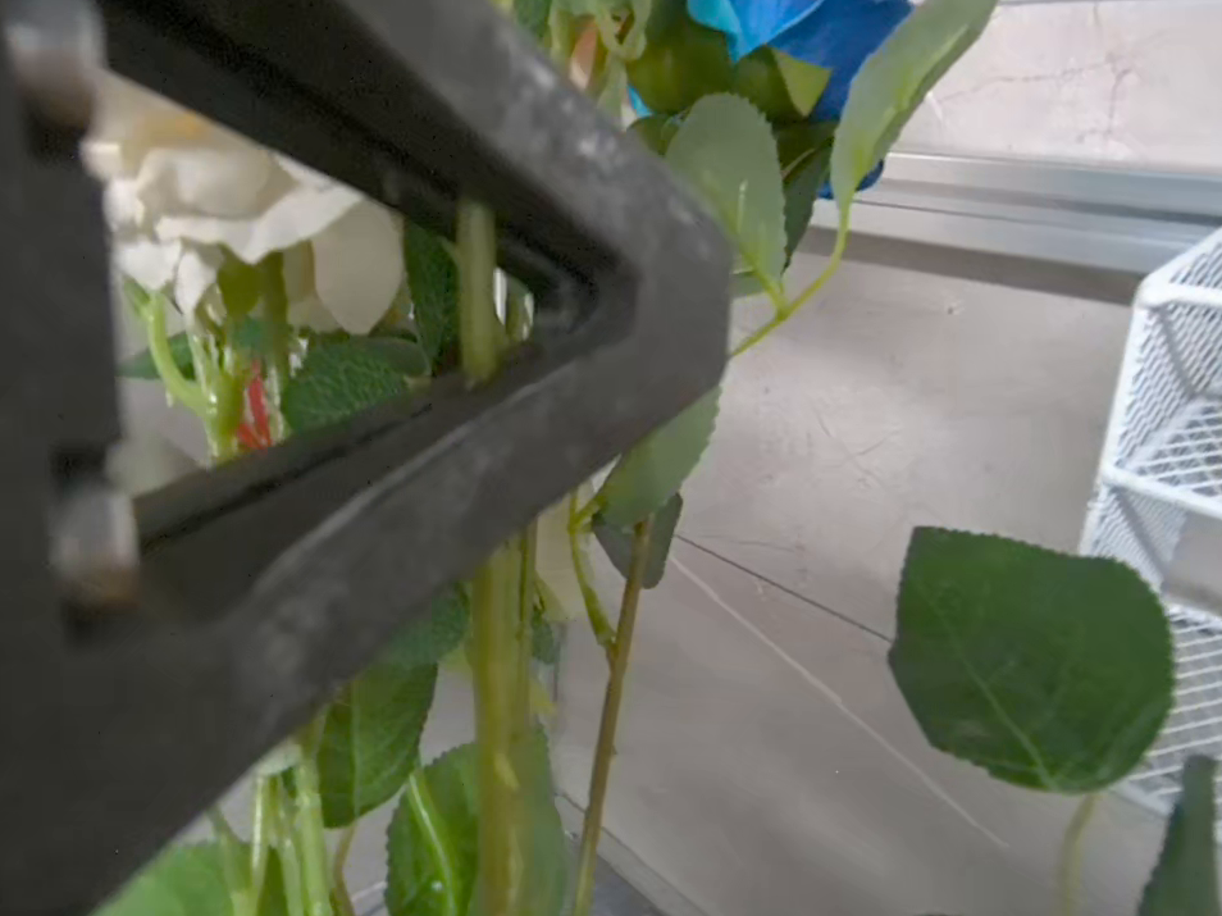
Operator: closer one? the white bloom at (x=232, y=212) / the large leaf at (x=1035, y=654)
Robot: Going with the white bloom.
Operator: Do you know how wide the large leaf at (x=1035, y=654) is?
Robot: 4.3cm
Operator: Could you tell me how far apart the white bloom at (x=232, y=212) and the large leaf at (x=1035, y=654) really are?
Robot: The distance is about 13.4cm.
